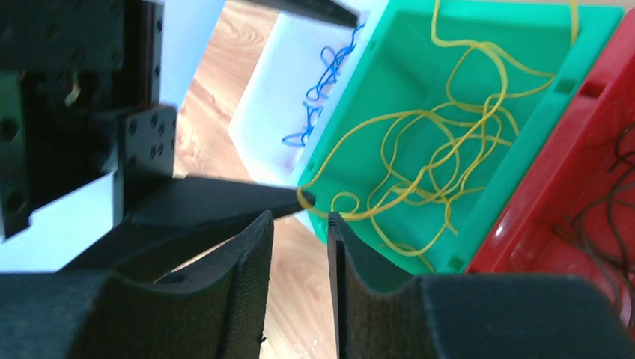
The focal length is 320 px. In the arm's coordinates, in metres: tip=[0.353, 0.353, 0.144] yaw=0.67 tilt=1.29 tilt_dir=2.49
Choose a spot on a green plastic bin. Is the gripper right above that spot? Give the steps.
Green plastic bin: at (404, 67)
Where the gripper would land: (418, 245)
Offset right in the image ≈ 0.025 m, ignoring height (the point only appears left of the landing spot because of the viewpoint)
Offset up in the image ≈ 0.115 m
Image right, in the arm's axes = (cos(yaw), sin(yaw)) = (cos(0.67), sin(0.67)) = (0.784, 0.621)
Image up, in the arm's axes = (-sin(yaw), cos(yaw)) = (-0.621, 0.784)
Move = offset right × image right + offset up × image up = 0.025 × (0.784, 0.621) + 0.115 × (-0.621, 0.784) = (-0.052, 0.106) m
New position = tip + move = (0.353, 0.353) + (-0.052, 0.106) = (0.301, 0.459) m
Length of the move = √((-0.052)² + 0.106²) = 0.118 m
Lined up (within 0.02 m)? 0.118 ≥ 0.02, so no
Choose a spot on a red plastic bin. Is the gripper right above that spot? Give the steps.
Red plastic bin: at (567, 179)
Where the gripper would land: (418, 245)
Offset right in the image ≈ 0.097 m
Offset up in the image ≈ 0.015 m
Image right, in the arm's axes = (cos(yaw), sin(yaw)) = (cos(0.67), sin(0.67)) = (0.784, 0.621)
Image up, in the arm's axes = (-sin(yaw), cos(yaw)) = (-0.621, 0.784)
Move = offset right × image right + offset up × image up = 0.097 × (0.784, 0.621) + 0.015 × (-0.621, 0.784) = (0.067, 0.072) m
New position = tip + move = (0.353, 0.353) + (0.067, 0.072) = (0.420, 0.425) m
Length of the move = √(0.067² + 0.072²) = 0.098 m
Lined up (within 0.02 m)? 0.098 ≥ 0.02, so no
